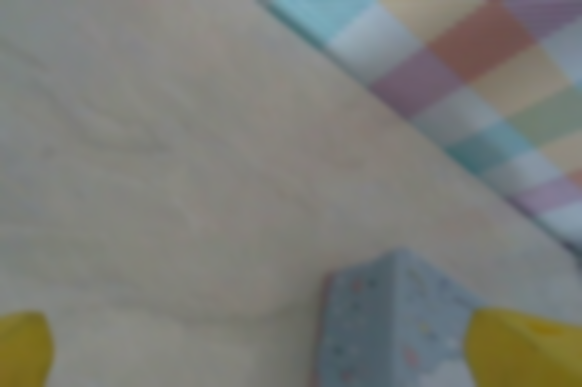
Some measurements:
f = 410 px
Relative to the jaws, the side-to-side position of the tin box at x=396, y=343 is 8.9 cm right.
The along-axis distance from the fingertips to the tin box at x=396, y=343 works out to 11.8 cm.
